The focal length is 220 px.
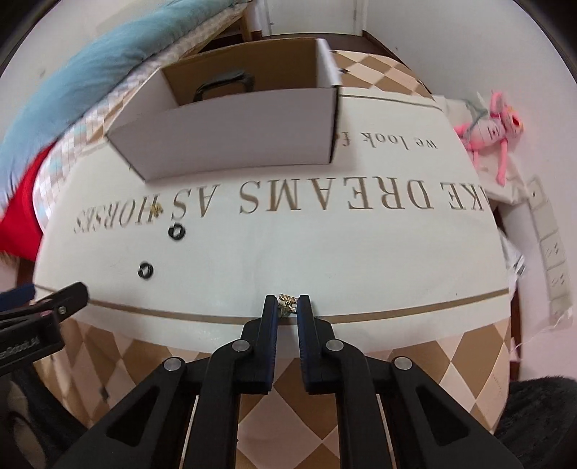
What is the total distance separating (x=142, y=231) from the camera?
161mm

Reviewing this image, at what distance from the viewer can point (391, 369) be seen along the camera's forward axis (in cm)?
6.3

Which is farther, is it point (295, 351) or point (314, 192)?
point (314, 192)

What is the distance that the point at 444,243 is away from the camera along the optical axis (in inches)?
5.30

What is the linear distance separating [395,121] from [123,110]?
0.855 feet

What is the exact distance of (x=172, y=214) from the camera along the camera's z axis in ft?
0.53

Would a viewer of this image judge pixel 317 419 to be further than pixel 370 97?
No

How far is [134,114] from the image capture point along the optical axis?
0.14 metres

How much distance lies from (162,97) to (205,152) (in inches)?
4.78

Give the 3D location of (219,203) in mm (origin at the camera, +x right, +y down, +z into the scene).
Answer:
(-51, -31, 162)

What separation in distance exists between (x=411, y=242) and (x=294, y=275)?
0.08 metres

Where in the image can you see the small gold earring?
(287,302)

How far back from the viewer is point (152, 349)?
0.409 feet

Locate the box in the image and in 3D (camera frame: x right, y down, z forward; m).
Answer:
(231, 144), at (-0.040, -0.072, 0.146)

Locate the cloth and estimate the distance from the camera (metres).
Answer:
(325, 253), 0.141 metres

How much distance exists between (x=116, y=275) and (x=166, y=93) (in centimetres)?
20.1

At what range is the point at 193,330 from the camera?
0.13 metres

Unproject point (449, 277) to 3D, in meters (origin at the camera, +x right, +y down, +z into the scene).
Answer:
(0.115, 0.023, 0.125)

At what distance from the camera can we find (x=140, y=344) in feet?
0.41

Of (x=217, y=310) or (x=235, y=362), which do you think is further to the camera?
(x=217, y=310)
